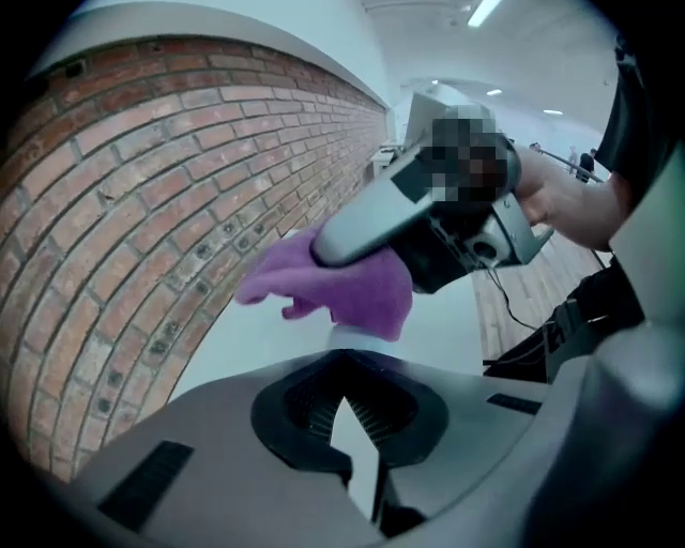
Prompt: is the surface at x=338, y=292 nearer to camera compared to the surface at x=304, y=135
Options: No | Yes
Response: Yes

Prompt: What is the distance between the camera and the surface at x=234, y=222?
Options: 0.824 meters | 1.690 meters | 0.402 meters | 0.196 meters
Response: 0.402 meters

Prompt: Can you tell how far the surface at x=364, y=124 is from the camera?
Options: 2.387 meters | 1.366 meters
Response: 1.366 meters

Prompt: Tell me which of the surface at x=346, y=179 and the surface at x=416, y=207 sits nearer to the lens.
Options: the surface at x=416, y=207 | the surface at x=346, y=179
Response: the surface at x=416, y=207

Prompt: Distance of the surface at x=287, y=196 from the lens?
Options: 3.818 meters | 0.585 meters | 1.094 meters | 2.043 meters
Response: 0.585 meters

